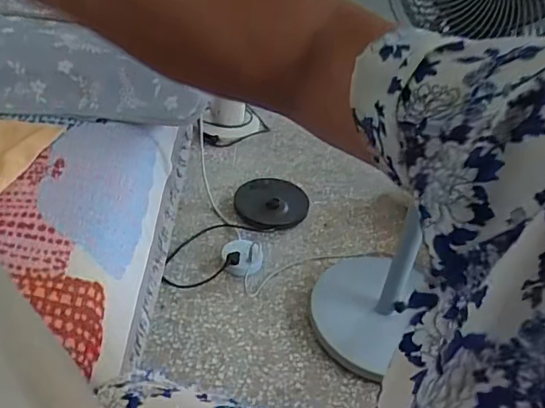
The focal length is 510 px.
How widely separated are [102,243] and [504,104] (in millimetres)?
565

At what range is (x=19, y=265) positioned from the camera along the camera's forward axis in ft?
1.995

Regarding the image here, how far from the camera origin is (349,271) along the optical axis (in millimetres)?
1172

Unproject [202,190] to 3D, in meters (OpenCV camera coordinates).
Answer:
(-0.200, -0.037, 1.445)

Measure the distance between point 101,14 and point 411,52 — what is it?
7.15 inches

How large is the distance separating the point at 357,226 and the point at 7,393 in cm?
111.0

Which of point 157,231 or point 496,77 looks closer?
point 496,77

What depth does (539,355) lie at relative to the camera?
24.0cm

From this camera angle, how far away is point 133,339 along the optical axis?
0.731 metres

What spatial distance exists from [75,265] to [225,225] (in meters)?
0.730

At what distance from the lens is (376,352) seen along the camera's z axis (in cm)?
105.2

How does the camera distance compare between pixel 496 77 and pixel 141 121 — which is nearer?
pixel 496 77

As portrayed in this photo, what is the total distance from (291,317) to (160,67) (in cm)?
87.3

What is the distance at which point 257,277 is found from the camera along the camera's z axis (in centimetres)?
121.4

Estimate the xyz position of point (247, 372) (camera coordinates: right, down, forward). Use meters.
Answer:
(-0.050, 0.336, 1.010)

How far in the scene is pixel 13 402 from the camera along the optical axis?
0.351 m

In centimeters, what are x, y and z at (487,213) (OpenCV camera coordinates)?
(11.1, 0.5, 26.2)

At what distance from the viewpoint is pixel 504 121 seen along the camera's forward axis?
24.2cm

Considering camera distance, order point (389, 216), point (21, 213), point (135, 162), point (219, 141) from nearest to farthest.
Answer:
point (21, 213) → point (135, 162) → point (389, 216) → point (219, 141)

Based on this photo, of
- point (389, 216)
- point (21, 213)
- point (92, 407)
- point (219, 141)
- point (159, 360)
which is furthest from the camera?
point (219, 141)

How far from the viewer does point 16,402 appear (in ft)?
1.156

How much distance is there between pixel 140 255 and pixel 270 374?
1.374 feet
